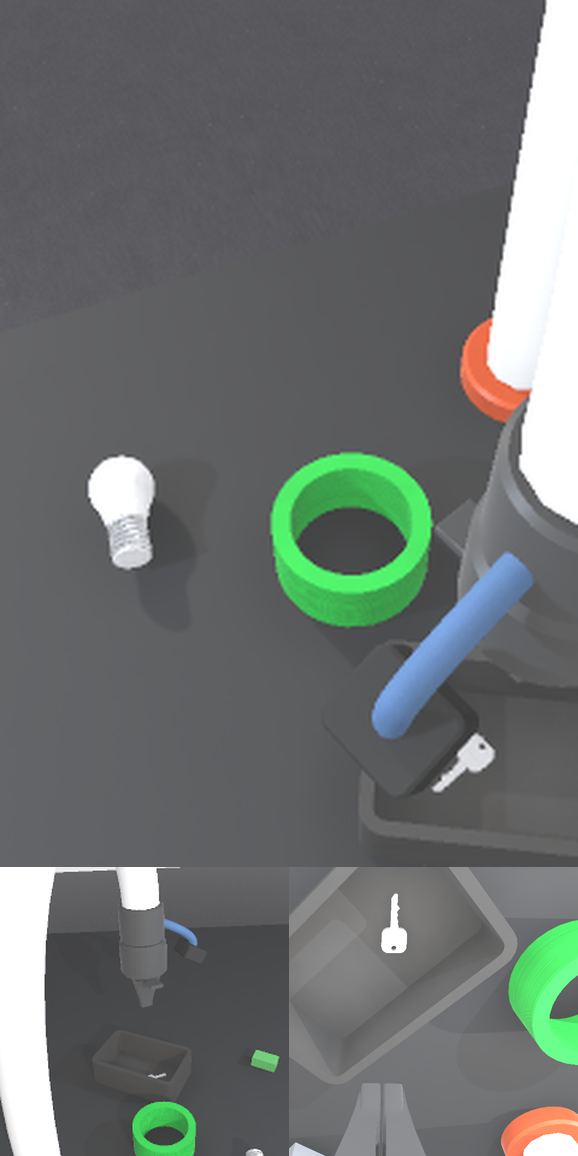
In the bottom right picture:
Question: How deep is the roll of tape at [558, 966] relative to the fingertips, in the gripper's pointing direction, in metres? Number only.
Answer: 0.128

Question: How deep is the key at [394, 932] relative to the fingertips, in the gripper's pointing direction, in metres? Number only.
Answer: 0.161

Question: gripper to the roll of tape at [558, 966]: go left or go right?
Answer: right

